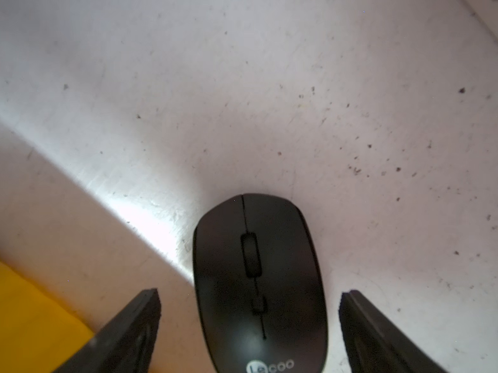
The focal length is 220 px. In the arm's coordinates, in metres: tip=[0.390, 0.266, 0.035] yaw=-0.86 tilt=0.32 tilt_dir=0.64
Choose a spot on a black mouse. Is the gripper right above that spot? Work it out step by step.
Black mouse: pixel (259, 281)
Spot straight below the gripper: (256, 303)
Offset right in the image ≈ 0.001 m
Offset up in the image ≈ 0.011 m
Image right, in the arm's axes = (cos(yaw), sin(yaw)) = (cos(-0.86), sin(-0.86)) = (0.652, -0.758)
Image up, in the arm's axes = (-sin(yaw), cos(yaw)) = (0.758, 0.652)
Move = offset right × image right + offset up × image up = 0.001 × (0.652, -0.758) + 0.011 × (0.758, 0.652) = (0.009, 0.006) m
Target = tip + move = (0.390, 0.266) + (0.009, 0.006) = (0.399, 0.272) m
Distance to move = √(0.009² + 0.006²) = 0.011 m
Lined up (within 0.02 m)? 0.011 < 0.02, so yes
